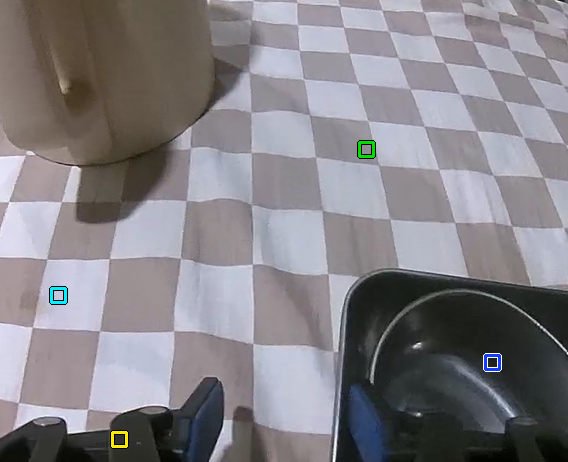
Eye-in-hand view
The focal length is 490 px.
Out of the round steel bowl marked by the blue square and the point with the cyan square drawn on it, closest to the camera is the round steel bowl marked by the blue square.
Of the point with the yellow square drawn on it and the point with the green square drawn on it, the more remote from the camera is the point with the green square drawn on it.
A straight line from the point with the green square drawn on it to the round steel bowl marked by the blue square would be 15.8 cm long.
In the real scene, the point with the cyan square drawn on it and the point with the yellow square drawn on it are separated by 16.8 cm, point to point.
